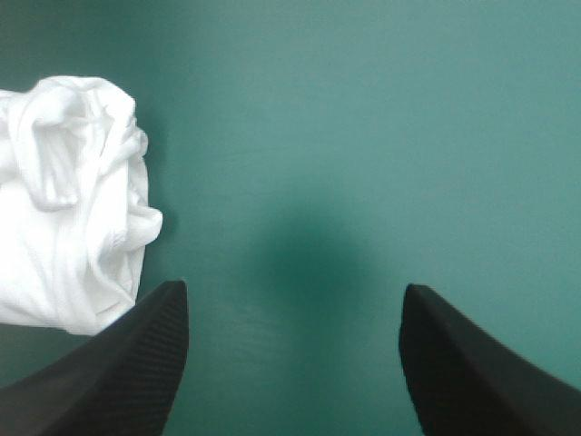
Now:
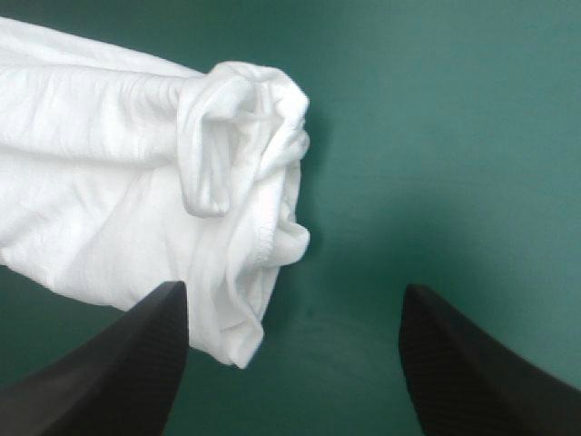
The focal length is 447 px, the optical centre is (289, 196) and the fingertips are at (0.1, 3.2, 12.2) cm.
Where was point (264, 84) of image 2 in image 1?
[89, 92]
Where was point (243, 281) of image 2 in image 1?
[108, 263]
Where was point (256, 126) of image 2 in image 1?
[89, 129]
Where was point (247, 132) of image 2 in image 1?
[81, 134]
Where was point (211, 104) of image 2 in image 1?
[38, 113]
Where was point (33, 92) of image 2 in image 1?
out of view
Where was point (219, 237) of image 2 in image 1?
[75, 227]
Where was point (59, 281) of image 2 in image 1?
out of view
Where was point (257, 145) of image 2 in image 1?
[94, 145]
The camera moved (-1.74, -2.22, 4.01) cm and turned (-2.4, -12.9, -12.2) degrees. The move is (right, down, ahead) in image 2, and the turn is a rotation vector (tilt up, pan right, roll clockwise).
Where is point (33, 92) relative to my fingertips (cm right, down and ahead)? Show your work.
In image 1: out of view, so can't triangulate
Estimated depth ≈ 24.2 cm
Right of the camera ≈ -13.7 cm
Down from the camera ≈ -5.6 cm
From the fingertips = (right, down, depth) - fingertips = (-13.7, -5.6, 24.2) - (0.1, 3.2, 12.2) = (-13.8, -8.8, 12.0) cm
If I closed now, would that point be between the fingertips? no
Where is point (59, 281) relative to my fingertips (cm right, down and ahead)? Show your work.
In image 1: out of view, so can't triangulate
Estimated depth ≈ 23.3 cm
Right of the camera ≈ -11.8 cm
Down from the camera ≈ 4.3 cm
From the fingertips = (right, down, depth) - fingertips = (-11.8, 4.3, 23.3) - (0.1, 3.2, 12.2) = (-11.9, 1.1, 11.1) cm
If I closed now, would that point be between the fingertips? no
